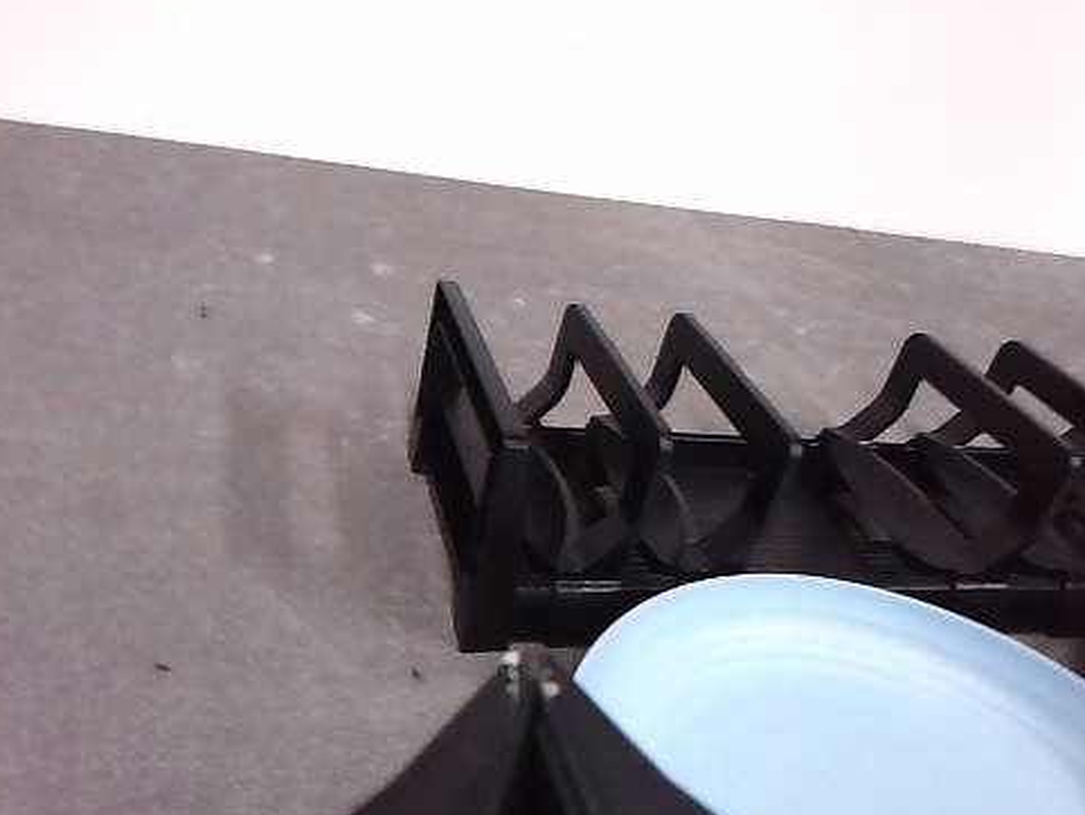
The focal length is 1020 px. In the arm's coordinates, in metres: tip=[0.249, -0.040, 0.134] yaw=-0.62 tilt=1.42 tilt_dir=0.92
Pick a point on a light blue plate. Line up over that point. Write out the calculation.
Light blue plate: at (881, 739)
Where the gripper would land: below the image
Gap right in the image ≈ 0.139 m
Gap up in the image ≈ 0.145 m
Image right, in the arm's axes = (cos(yaw), sin(yaw)) = (cos(-0.62), sin(-0.62)) = (0.814, -0.581)
Image up, in the arm's axes = (-sin(yaw), cos(yaw)) = (0.581, 0.814)
Move = gap right × image right + gap up × image up = 0.139 × (0.814, -0.581) + 0.145 × (0.581, 0.814) = (0.197, 0.037) m
Goal = tip + move = (0.249, -0.040) + (0.197, 0.037) = (0.446, -0.003) m
Length of the move = √(0.197² + 0.037²) = 0.200 m
Lined up already (within 0.02 m)? 0.200 ≥ 0.02, so no
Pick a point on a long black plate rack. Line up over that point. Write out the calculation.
Long black plate rack: at (1020, 525)
Where the gripper would land: below the image
Gap right in the image ≈ 0.199 m
Gap up in the image ≈ 0.219 m
Image right, in the arm's axes = (cos(yaw), sin(yaw)) = (cos(-0.62), sin(-0.62)) = (0.814, -0.581)
Image up, in the arm's axes = (-sin(yaw), cos(yaw)) = (0.581, 0.814)
Move = gap right × image right + gap up × image up = 0.199 × (0.814, -0.581) + 0.219 × (0.581, 0.814) = (0.289, 0.063) m
Goal = tip + move = (0.249, -0.040) + (0.289, 0.063) = (0.538, 0.023) m
Length of the move = √(0.289² + 0.063²) = 0.296 m
Lined up already (within 0.02 m)? 0.296 ≥ 0.02, so no
